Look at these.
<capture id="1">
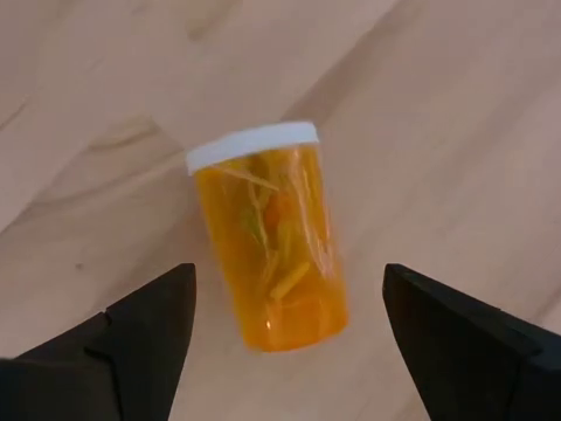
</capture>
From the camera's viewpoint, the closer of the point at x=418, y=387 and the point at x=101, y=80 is the point at x=418, y=387.
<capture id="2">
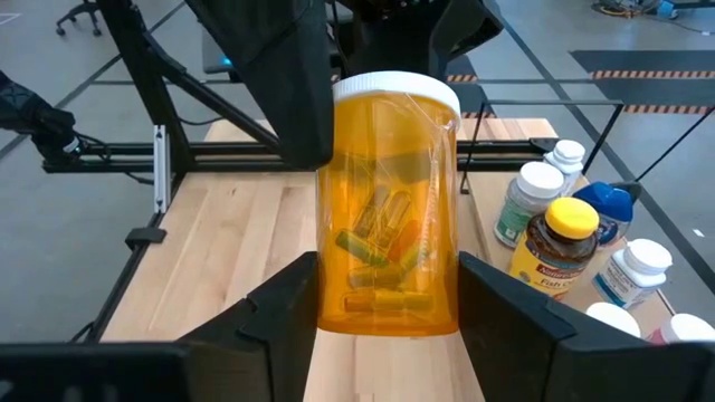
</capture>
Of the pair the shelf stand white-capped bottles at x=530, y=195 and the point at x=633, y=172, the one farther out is the point at x=633, y=172.
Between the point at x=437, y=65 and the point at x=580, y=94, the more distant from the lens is the point at x=580, y=94.
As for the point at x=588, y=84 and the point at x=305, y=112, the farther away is the point at x=588, y=84.
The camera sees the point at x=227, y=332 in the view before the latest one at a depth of 14.8 cm.
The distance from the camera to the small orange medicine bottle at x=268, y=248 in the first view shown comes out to 11.5 cm.
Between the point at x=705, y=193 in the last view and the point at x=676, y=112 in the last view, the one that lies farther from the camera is the point at x=676, y=112 in the last view.
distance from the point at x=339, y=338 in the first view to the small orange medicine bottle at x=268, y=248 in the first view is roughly 6.2 cm
